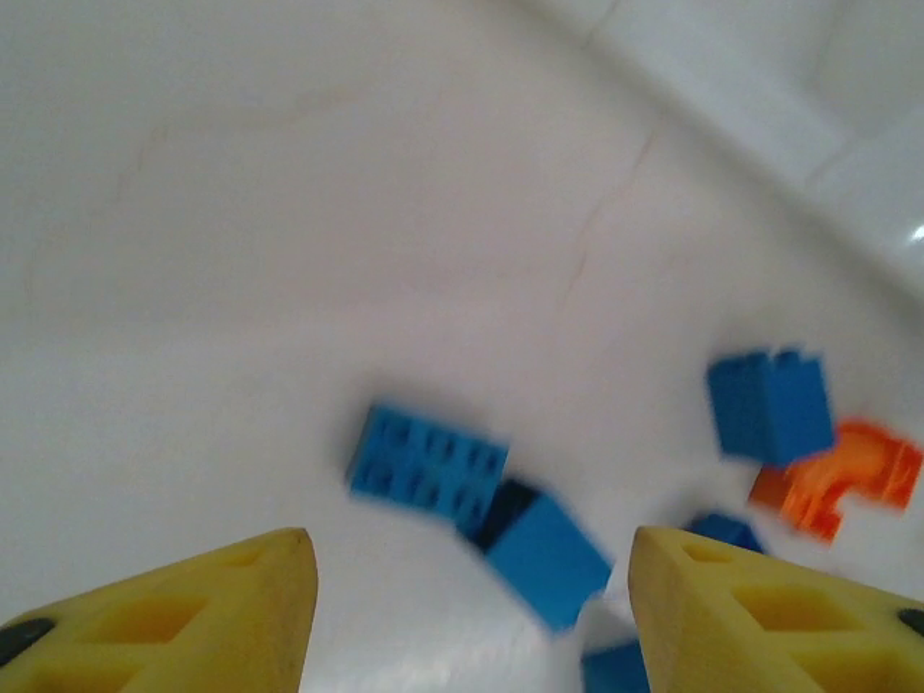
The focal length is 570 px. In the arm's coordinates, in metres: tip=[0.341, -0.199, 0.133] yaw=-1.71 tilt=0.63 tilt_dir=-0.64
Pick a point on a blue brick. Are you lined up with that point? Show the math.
Blue brick: at (426, 459)
Spot straight below the gripper: (375, 481)
Gap right in the picture ~ 0.017 m
Gap up in the picture ~ 0.005 m
Picture right, in the arm's axes = (cos(yaw), sin(yaw)) = (cos(-1.71), sin(-1.71)) = (-0.139, -0.990)
Picture up, in the arm's axes = (-sin(yaw), cos(yaw)) = (0.990, -0.139)
Move = gap right * picture right + gap up * picture up = 0.017 * (-0.139, -0.990) + 0.005 * (0.990, -0.139) = (0.003, -0.018) m
Goal = tip + move = (0.341, -0.199) + (0.003, -0.018) = (0.344, -0.217) m
Length of the move = sqrt(0.003**2 + (-0.018)**2) = 0.018 m
Lined up (within 0.02 m)? 0.018 < 0.02, so yes
